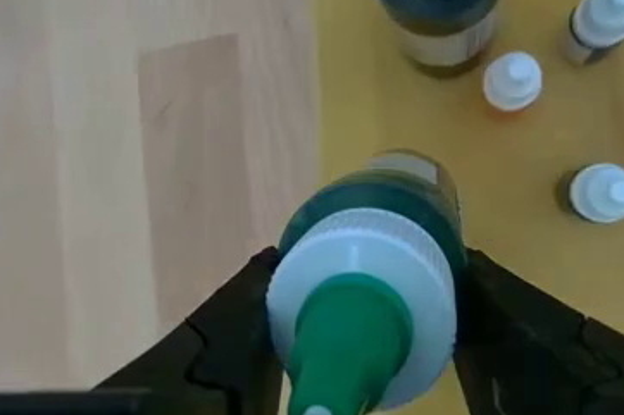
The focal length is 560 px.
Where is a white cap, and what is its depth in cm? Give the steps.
Location: (604, 192)
Edges: (605, 164), (605, 222)
Size in the image = 222 − 164 = 58 px
Actual size ≈ 1.7 cm
Depth = focal length × actual size / size in the image = 560 × 1.7 / 58 = 16.4 cm
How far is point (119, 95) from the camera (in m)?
0.250
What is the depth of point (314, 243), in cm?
8.1
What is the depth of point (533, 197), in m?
0.201
